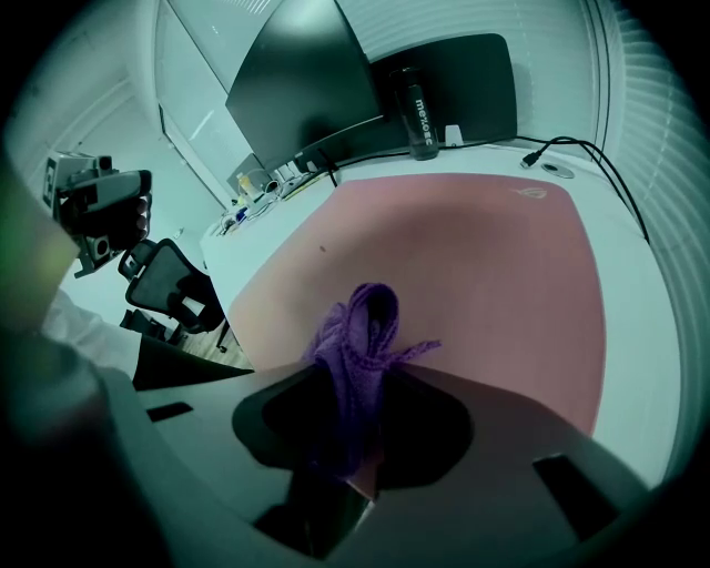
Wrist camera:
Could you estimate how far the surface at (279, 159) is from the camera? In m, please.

Approximately 0.496 meters.

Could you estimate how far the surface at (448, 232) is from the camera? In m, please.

Approximately 0.171 meters.

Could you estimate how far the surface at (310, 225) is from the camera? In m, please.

Approximately 0.317 meters.

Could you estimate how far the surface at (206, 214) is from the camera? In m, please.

Approximately 2.056 meters.

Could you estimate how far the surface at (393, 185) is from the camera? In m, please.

Approximately 0.288 meters.

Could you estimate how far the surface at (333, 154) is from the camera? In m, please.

Approximately 0.538 meters.

